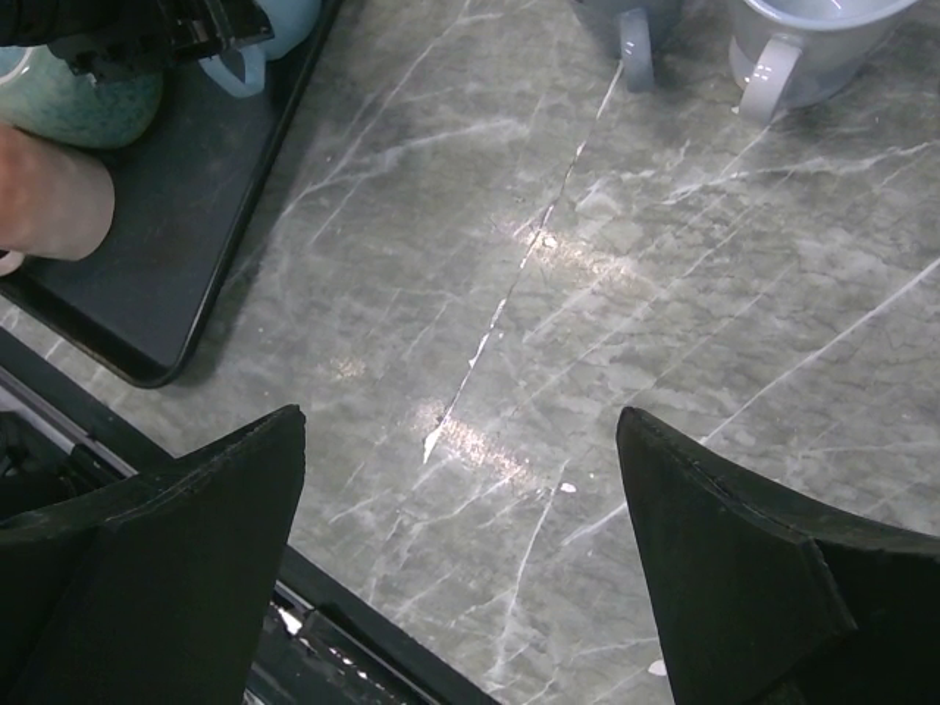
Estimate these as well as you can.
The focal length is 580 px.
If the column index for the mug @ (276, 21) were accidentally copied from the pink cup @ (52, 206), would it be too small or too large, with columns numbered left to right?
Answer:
too small
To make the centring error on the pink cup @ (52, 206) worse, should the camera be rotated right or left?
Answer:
right
